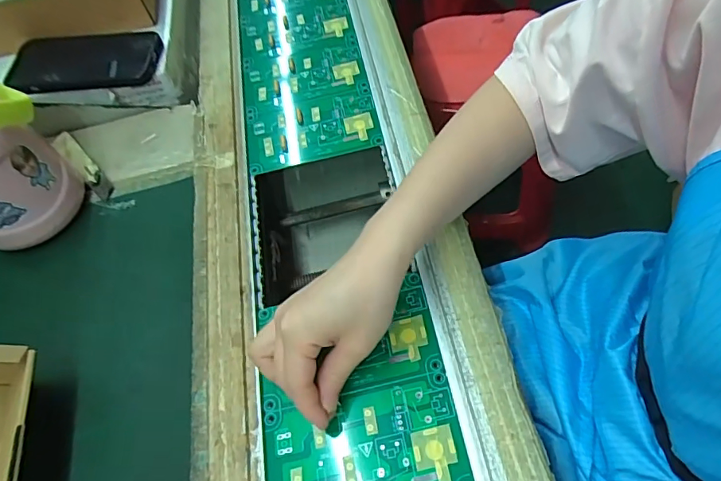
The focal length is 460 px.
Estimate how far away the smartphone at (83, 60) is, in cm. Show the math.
Edges: (9, 69), (160, 58)
True size parallel to the image plane ~ 15.9 cm
Size in pixels = sqrt((160 - 9)**2 + (69 - 58)**2) = 151 px
Depth = focal length * true size / size in pixels = 460 * 15.9 / 151 = 48.4 cm
